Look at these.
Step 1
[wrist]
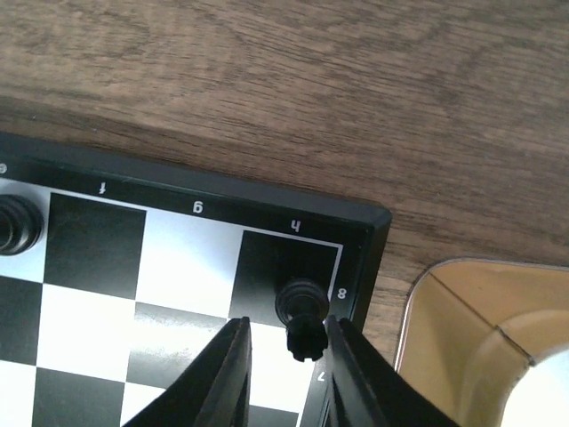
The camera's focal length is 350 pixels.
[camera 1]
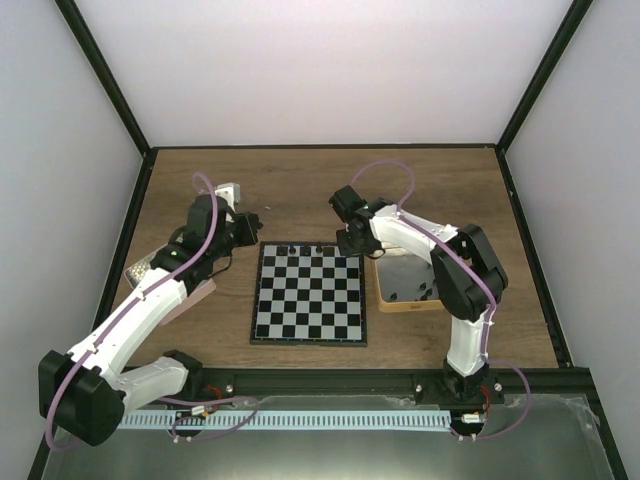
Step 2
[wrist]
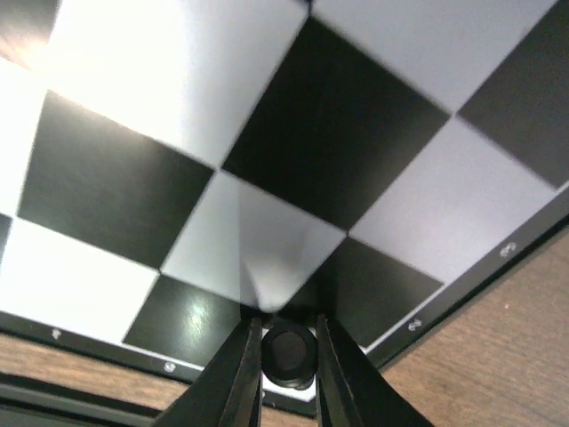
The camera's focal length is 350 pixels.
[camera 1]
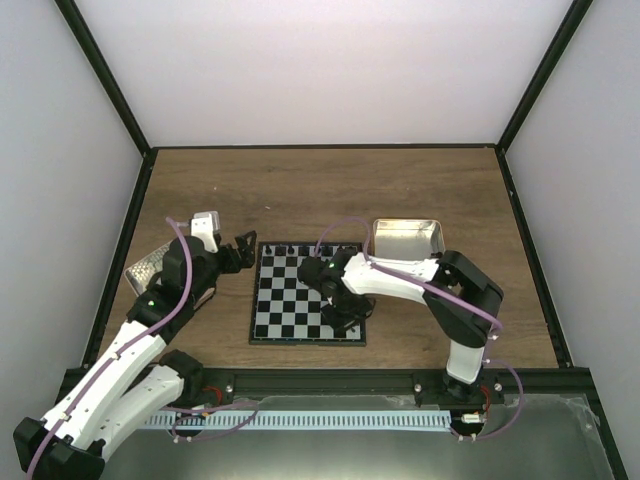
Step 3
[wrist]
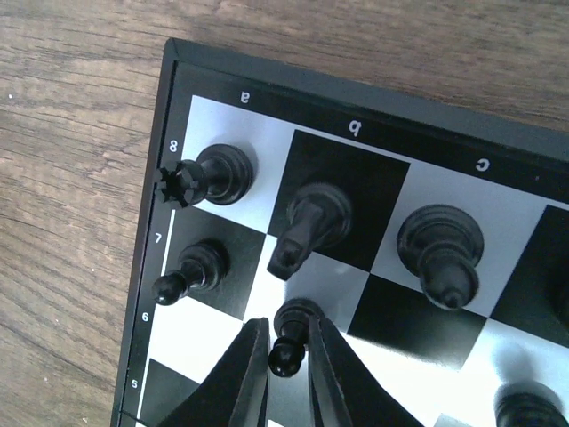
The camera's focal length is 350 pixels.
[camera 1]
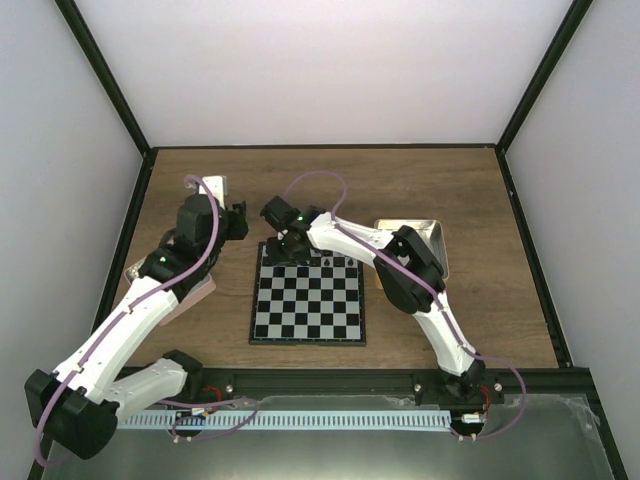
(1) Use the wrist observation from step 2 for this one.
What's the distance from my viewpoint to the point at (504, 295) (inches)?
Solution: 4.5 in.
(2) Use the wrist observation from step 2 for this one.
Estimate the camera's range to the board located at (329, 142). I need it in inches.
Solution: 2.6 in.
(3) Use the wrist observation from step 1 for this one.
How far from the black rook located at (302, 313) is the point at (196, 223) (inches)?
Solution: 1.7 in.
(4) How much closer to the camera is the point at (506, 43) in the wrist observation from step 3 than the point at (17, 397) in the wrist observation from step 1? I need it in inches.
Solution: 1.4 in.
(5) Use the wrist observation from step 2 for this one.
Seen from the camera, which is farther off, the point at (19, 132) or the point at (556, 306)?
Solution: The point at (556, 306).
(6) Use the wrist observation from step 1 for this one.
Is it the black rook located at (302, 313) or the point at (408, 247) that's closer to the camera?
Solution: The black rook located at (302, 313).
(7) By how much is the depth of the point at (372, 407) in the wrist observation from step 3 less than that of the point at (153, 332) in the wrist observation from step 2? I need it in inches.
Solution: 1.6 in.
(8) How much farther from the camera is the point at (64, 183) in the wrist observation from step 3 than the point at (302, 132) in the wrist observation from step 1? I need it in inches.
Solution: 0.9 in.
